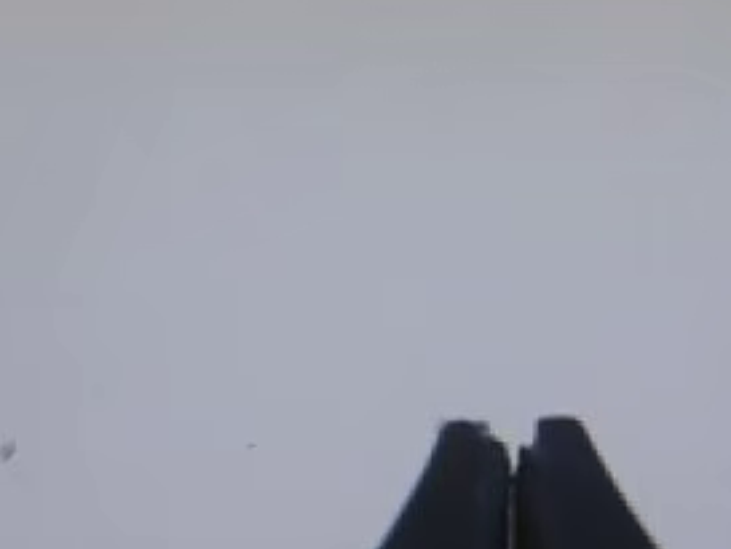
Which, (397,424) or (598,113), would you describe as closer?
(397,424)

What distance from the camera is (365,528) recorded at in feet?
1.170

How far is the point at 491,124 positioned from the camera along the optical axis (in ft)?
1.439

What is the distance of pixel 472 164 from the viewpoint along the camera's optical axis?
16.89 inches

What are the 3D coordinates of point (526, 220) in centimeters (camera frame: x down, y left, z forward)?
(-1.7, -5.1, 41.4)

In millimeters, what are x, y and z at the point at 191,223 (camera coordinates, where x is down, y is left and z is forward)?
(-16, 54, 418)

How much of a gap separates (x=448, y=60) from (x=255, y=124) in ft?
0.234

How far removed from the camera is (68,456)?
373mm

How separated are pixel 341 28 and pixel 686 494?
20.8 centimetres

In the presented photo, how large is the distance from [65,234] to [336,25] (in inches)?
4.79

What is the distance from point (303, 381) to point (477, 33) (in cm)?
15.3

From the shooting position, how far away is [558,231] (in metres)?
0.412

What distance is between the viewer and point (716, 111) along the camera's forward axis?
1.441 ft

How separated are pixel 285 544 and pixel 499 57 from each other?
7.52 inches

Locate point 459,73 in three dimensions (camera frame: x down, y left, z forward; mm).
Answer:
(-70, -32, 453)

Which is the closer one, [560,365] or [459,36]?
[560,365]

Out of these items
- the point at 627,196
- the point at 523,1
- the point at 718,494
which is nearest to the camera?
the point at 718,494

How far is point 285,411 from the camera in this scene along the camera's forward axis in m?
0.379

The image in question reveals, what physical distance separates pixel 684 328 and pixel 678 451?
1.63 inches

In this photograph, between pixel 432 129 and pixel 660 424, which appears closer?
pixel 660 424

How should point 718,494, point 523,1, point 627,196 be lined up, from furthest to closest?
point 523,1
point 627,196
point 718,494

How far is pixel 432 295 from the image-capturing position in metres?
0.400

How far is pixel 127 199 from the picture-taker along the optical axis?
0.425m
